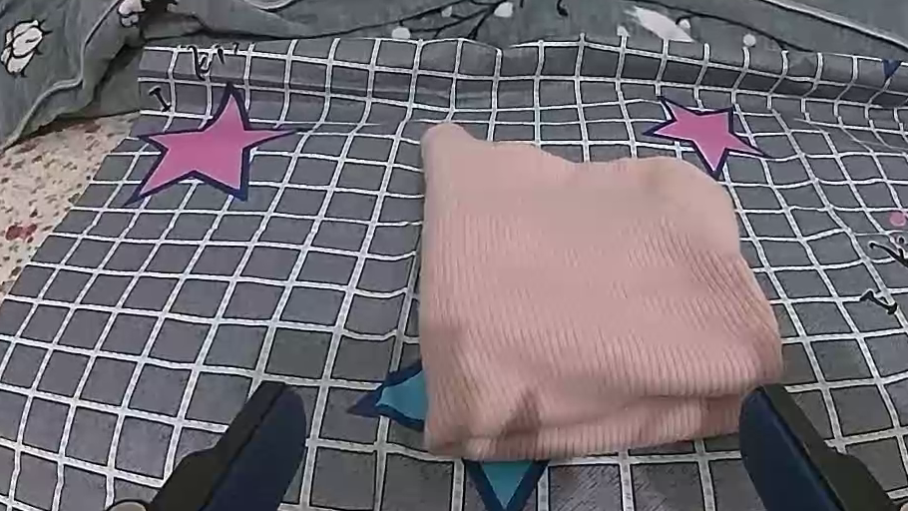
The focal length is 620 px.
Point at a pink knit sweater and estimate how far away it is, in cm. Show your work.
Location: (595, 312)
Opposite edges: (420, 291), (760, 291)
Span in the image = 760 - 420 = 340 px
Real span ≈ 18.4 cm
Depth = focal length · real span / span in the image = 620 · 18.4 / 340 = 33.6 cm
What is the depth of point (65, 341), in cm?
33.3
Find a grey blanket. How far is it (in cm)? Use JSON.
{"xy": [19, 24], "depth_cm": 53.3}
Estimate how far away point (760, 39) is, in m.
0.602
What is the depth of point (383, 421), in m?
0.314
